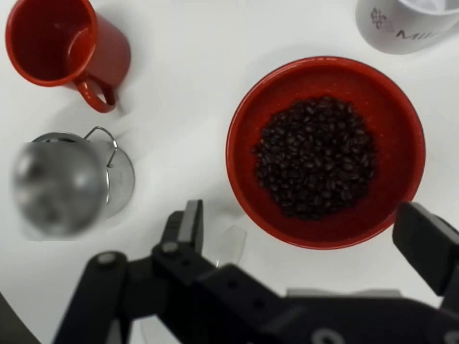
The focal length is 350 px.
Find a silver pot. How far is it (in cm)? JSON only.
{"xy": [74, 176], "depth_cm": 32.7}
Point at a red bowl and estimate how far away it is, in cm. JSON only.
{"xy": [314, 77], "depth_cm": 31.9}
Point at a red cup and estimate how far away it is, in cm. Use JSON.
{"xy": [66, 46], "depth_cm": 38.9}
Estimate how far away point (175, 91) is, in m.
0.38
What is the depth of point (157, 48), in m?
0.38
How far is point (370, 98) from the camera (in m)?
0.31
